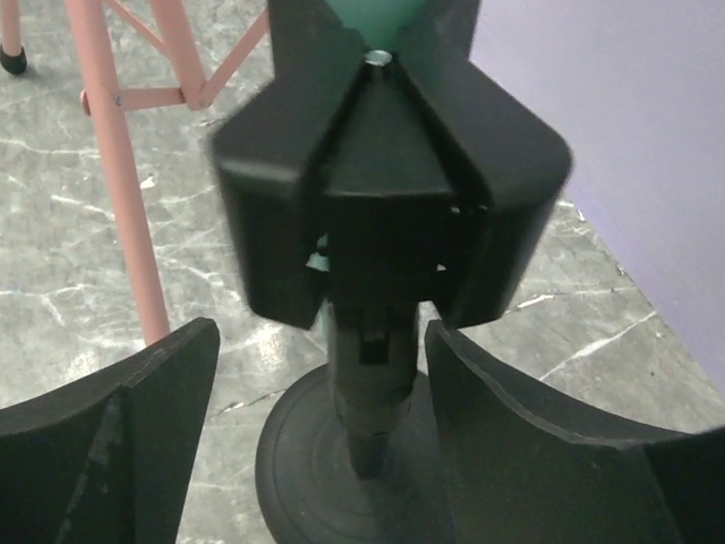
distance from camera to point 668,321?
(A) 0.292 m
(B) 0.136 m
(A)

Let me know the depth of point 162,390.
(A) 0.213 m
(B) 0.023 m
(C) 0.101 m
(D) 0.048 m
(C)

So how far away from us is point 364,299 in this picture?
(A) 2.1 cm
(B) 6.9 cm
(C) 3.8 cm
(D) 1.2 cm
(B)

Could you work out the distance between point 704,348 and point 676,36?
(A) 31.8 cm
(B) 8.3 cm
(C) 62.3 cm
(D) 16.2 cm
(D)

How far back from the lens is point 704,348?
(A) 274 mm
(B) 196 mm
(A)

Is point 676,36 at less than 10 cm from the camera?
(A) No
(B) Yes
(A)

